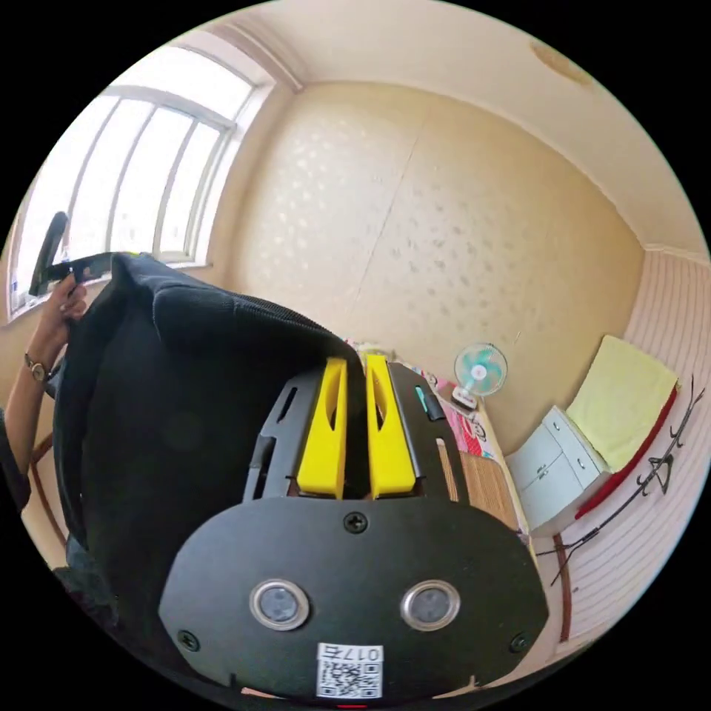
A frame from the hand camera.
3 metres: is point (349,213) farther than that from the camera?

No.

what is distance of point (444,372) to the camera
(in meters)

1.88 metres.

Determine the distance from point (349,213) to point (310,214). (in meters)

0.37 metres.

